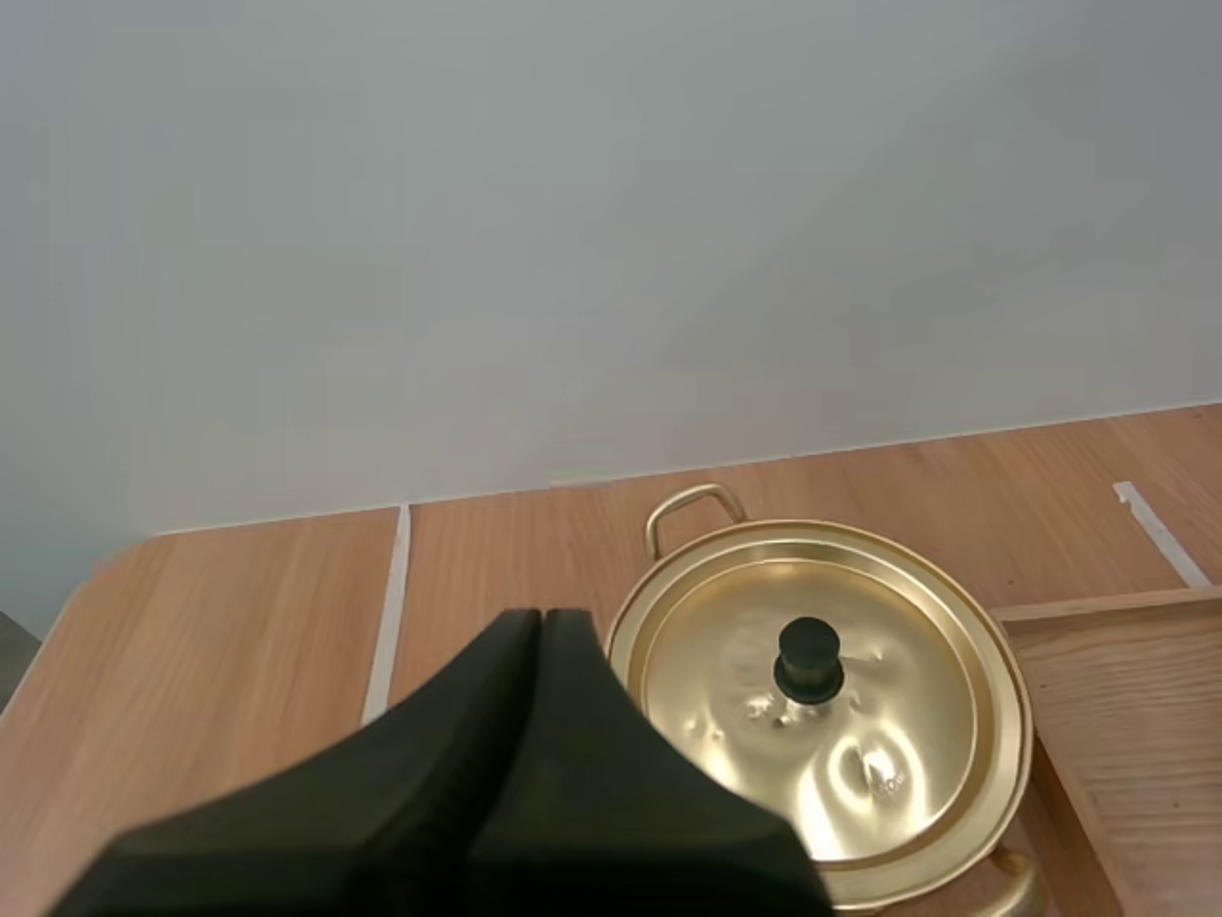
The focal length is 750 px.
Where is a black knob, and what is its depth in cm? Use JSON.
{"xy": [808, 669], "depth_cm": 27.7}
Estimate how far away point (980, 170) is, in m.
0.36
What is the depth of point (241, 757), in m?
0.38
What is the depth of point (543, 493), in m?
0.50
